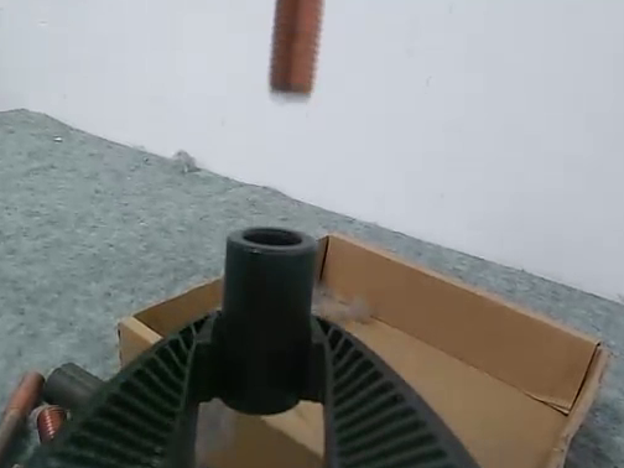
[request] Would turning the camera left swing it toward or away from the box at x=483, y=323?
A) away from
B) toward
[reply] A
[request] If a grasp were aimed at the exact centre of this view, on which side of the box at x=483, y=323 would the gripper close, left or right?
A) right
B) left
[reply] B
